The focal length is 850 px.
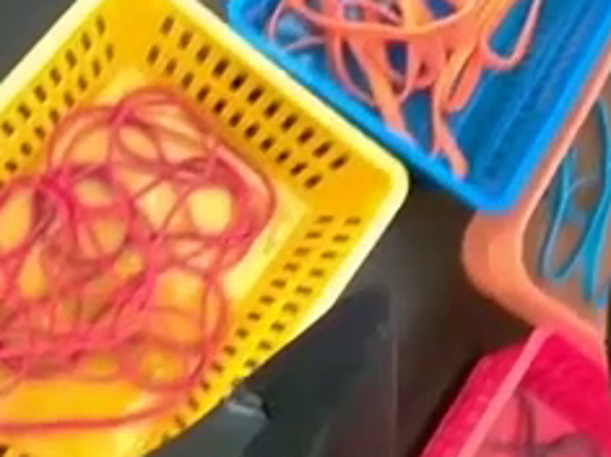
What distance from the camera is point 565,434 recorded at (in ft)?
1.098

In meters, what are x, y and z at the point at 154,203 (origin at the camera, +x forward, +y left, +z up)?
(0.303, 0.051, 0.009)

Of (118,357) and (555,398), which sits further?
(555,398)

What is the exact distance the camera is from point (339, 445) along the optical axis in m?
0.073

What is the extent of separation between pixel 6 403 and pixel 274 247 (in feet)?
0.330

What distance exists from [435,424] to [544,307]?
7.6cm

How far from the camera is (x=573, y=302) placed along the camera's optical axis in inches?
13.27

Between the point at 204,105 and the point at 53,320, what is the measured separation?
0.088m

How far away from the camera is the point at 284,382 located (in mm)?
78

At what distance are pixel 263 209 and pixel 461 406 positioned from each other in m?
0.103

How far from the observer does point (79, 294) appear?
0.296 m

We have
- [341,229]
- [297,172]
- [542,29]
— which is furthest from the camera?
[542,29]

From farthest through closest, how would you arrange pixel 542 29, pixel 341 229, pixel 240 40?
1. pixel 542 29
2. pixel 341 229
3. pixel 240 40

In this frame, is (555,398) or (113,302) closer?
(113,302)

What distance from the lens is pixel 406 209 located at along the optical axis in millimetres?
330

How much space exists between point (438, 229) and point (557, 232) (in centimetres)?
5.0

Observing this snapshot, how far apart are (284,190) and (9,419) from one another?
11.8cm

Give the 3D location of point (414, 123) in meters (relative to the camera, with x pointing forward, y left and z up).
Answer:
(0.323, -0.042, 0.041)

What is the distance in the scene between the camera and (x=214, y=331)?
30.3 centimetres

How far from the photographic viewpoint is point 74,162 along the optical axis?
0.298 meters

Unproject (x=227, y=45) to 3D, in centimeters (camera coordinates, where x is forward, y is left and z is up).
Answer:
(25.9, 2.3, 5.6)

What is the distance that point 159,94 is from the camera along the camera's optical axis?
0.999ft
